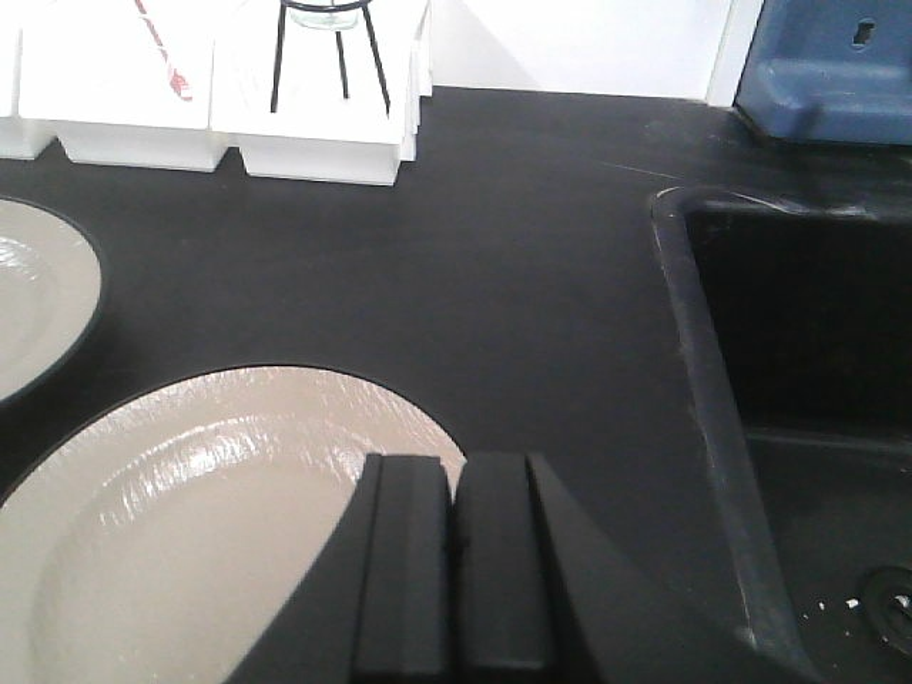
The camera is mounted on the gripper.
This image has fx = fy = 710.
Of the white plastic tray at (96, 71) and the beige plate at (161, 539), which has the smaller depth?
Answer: The beige plate
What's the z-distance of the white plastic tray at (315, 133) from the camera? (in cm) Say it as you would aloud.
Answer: Fifty-six centimetres
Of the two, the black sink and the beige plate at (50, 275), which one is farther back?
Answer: The black sink
